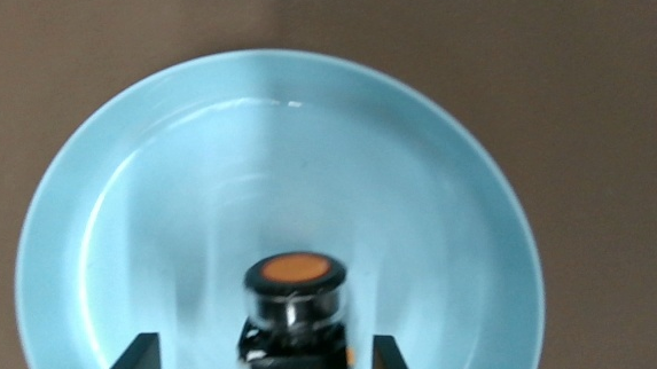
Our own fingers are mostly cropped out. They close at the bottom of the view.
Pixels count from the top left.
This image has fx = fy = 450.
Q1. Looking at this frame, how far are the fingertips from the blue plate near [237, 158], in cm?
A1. About 7.7cm

